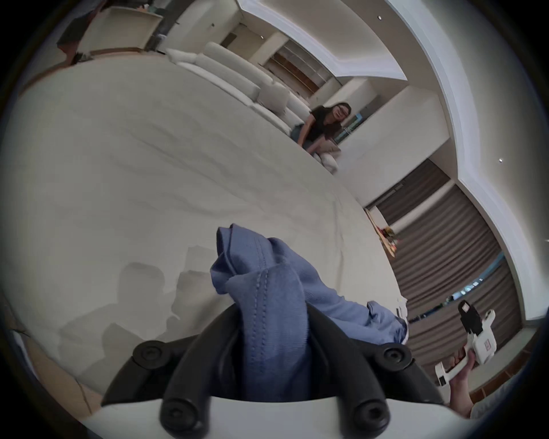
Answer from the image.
Can you tell how far pixel x=294, y=77 is from the camera?
a: 3.9 m
b: 8.2 m

a: 3.9 m

From the camera, how far is pixel x=328, y=272?
a: 0.3 m
b: 0.2 m

a: 0.3 m

Tell me the distance between pixel x=304, y=111 and pixel x=389, y=121.
a: 0.5 m
b: 1.9 m
c: 1.2 m
d: 0.8 m

c: 1.2 m

